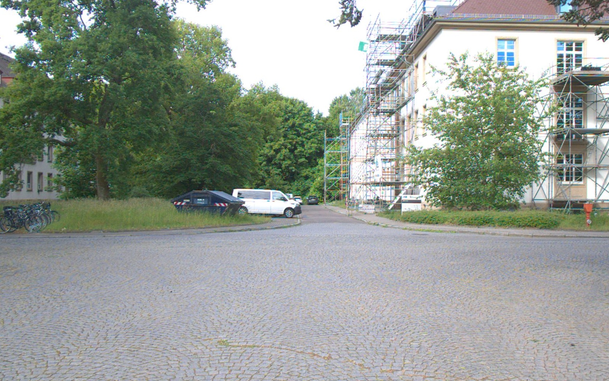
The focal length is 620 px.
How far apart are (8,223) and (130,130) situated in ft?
58.0

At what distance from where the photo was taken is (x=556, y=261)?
49.7ft

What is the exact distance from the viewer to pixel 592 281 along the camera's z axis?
452 inches

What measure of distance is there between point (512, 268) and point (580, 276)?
1483 mm

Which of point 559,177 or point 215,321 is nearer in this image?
point 215,321

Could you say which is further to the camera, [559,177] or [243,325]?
[559,177]

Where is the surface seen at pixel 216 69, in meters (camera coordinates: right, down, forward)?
(-10.79, -14.12, 77.25)

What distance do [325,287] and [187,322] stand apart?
3350 millimetres

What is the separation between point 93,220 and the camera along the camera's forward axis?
90.5 ft

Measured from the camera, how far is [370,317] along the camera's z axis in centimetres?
769

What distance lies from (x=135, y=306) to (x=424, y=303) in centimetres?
401

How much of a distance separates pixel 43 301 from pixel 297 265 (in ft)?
18.4

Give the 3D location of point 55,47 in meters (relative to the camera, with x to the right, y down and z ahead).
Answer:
(-17.78, -9.71, 45.32)

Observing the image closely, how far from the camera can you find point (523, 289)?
34.0 ft

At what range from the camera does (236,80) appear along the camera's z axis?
72804mm

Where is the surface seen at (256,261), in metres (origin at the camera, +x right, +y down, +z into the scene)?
(-1.08, 1.54, 14.17)

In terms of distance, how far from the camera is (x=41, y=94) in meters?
44.8

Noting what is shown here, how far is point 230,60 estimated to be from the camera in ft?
243

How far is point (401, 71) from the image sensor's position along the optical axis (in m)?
53.9

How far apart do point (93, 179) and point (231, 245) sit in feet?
144

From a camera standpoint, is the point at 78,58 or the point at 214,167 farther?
the point at 214,167

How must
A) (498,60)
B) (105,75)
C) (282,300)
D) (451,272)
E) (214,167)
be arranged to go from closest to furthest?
(282,300), (451,272), (498,60), (105,75), (214,167)

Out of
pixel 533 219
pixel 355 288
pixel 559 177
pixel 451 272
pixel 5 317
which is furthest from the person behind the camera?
pixel 559 177
